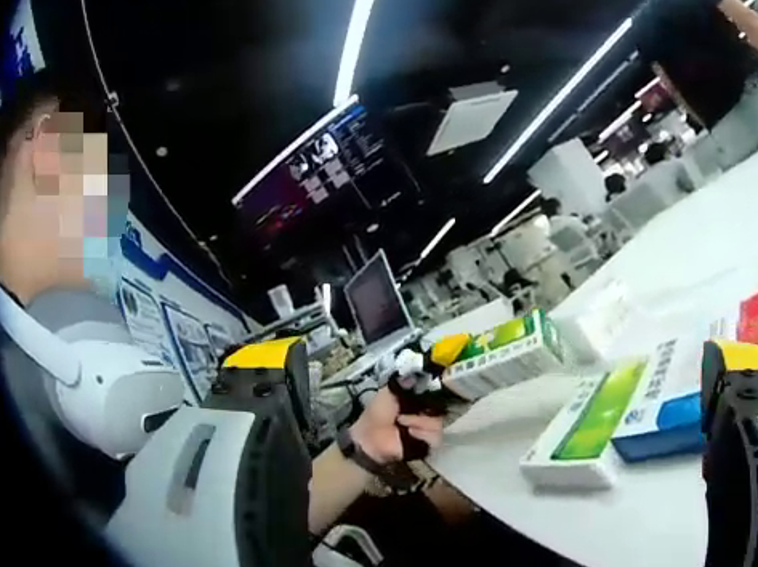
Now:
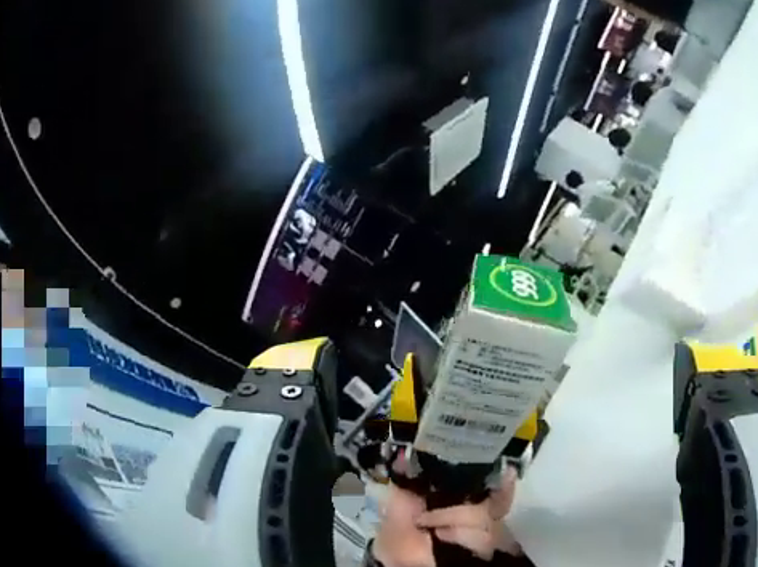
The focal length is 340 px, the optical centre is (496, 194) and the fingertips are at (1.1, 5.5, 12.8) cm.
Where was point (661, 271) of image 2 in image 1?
[587, 320]
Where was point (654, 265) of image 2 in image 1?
[585, 314]
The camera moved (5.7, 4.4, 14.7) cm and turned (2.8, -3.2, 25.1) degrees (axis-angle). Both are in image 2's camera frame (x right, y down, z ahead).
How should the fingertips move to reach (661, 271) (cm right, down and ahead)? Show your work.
In image 1: (587, 320)
Lens distortion: too large to triangulate
Depth ≈ 24.1 cm
Right of the camera ≈ 13.0 cm
Down from the camera ≈ 6.1 cm
Offset = (right, down, depth) - fingertips = (13.0, 6.1, 24.1) - (1.1, 5.5, 12.8) = (11.9, 0.6, 11.3) cm
If I closed now, would that point be between the fingertips? no
